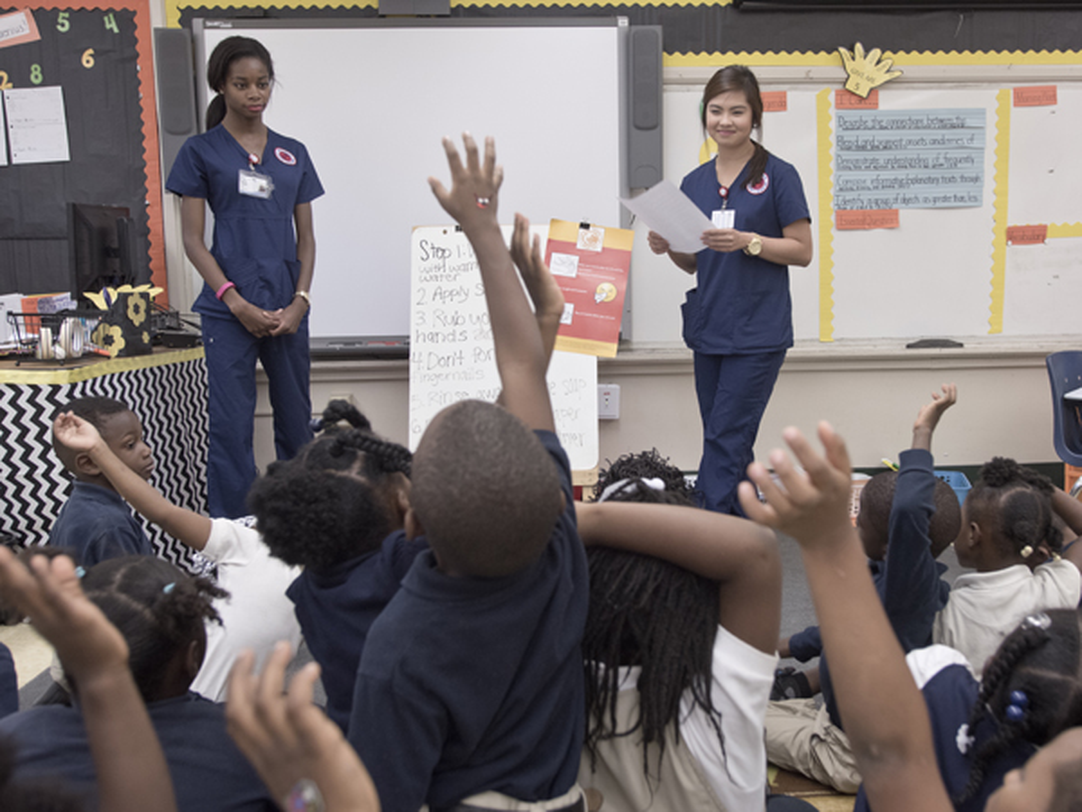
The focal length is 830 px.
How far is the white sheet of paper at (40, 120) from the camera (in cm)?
326.4
